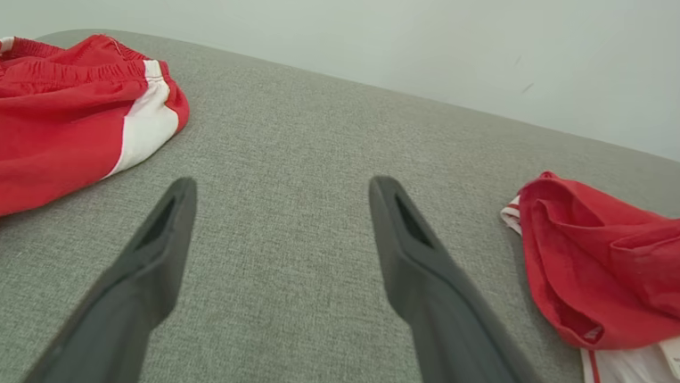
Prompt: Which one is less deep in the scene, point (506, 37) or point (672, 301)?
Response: Point (672, 301).

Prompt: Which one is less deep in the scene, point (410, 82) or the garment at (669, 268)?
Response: The garment at (669, 268).

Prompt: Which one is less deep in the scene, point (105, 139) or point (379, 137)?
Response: Point (105, 139).

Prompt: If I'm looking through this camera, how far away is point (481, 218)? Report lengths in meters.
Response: About 0.288 meters.

